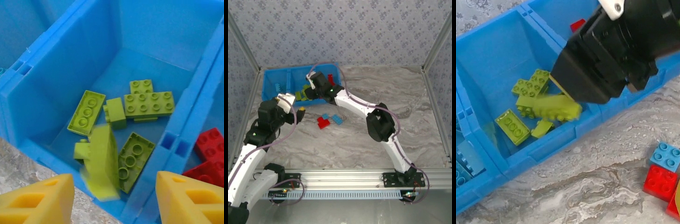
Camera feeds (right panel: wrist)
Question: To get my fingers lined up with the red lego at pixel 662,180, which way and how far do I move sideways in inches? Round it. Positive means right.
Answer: 5

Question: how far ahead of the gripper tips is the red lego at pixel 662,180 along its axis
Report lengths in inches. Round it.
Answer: 6

